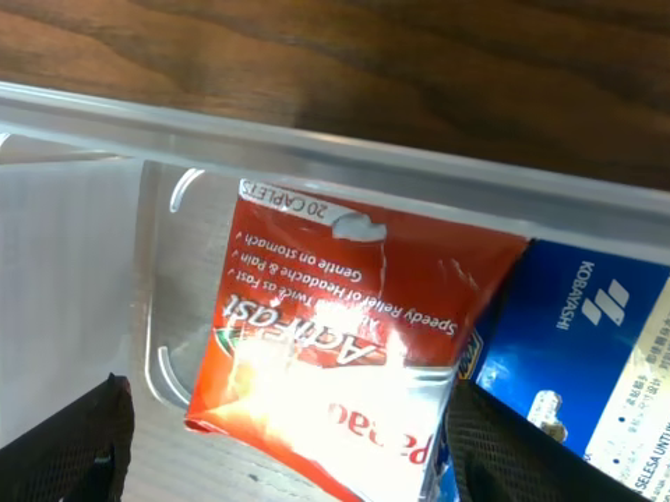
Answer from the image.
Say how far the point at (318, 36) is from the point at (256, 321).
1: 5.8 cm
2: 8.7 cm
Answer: 2
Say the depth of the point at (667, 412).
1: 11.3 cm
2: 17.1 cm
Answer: 1
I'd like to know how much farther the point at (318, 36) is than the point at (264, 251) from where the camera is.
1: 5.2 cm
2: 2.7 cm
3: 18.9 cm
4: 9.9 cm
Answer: 2
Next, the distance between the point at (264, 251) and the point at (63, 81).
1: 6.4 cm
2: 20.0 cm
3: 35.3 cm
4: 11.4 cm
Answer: 4
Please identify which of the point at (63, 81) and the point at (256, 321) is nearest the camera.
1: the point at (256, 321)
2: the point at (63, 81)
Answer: 1
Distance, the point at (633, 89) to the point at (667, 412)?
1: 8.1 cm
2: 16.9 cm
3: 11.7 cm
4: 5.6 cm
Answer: 1
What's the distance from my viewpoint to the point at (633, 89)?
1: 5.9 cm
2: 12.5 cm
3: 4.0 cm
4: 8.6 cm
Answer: 2
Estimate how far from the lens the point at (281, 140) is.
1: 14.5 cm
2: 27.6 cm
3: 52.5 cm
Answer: 1
